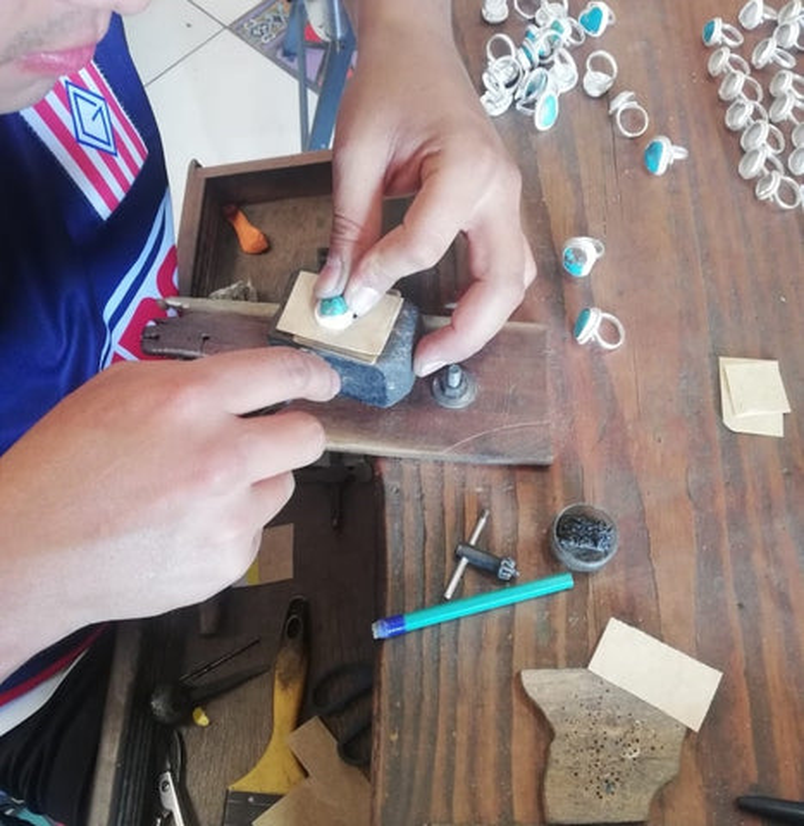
Question: Please tell me the depth of the small metal container seen at x=584, y=537 as seen from the camera. (Unit: mm)
Answer: 617 mm

Question: If I'm looking through this camera, how far away is the beige sandpaper square seen at x=655, y=673 (mm)?
Answer: 597 mm

Question: Tell me the distance from the viewpoint to the silver ring seen at x=594, y=327. (Unit: mm)
Answer: 682 mm

Question: At what distance from the camera does pixel x=212, y=570 appear (mm)?
Answer: 585 mm

Question: What's the depth to the teal pen seen at x=469, y=606 (mm)?
Answer: 612 mm

Question: For this image, determine the depth of pixel x=601, y=510. (Unit: mm)
Answer: 639 mm

